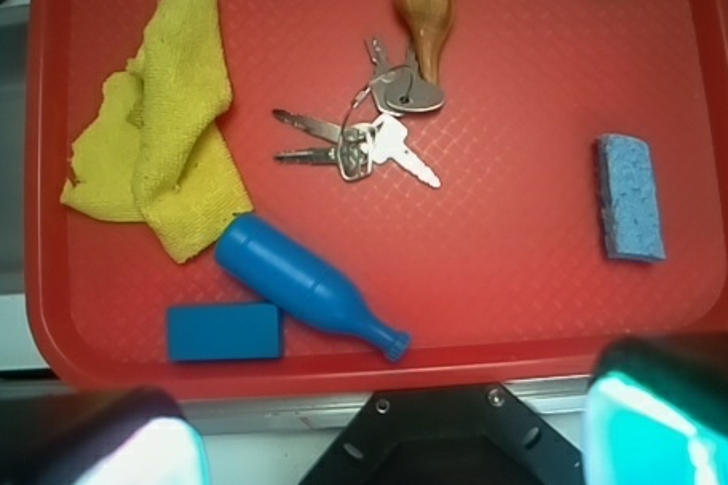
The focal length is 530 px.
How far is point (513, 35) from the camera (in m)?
0.335
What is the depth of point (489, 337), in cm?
31.8
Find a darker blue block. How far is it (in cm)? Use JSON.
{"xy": [222, 332], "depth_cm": 29.7}
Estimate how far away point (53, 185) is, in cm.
31.3
